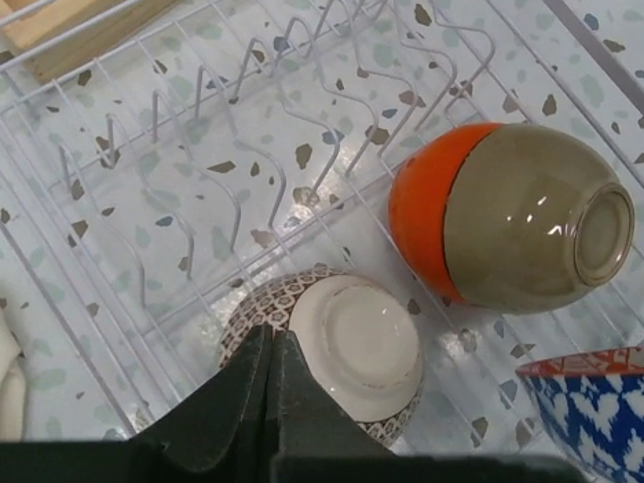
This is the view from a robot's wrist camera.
[request] In the actual world, the pale-footed bowl at 352,350 is how far from the orange bowl at 515,216?
[reply] 10.9cm.
[request] In the actual world, pixel 160,299 is how far from the dish rack at 198,123?
[reply] 12.6cm.
[request] In the actual world, pixel 146,475 is how far from pixel 599,220?
[reply] 28.6cm.
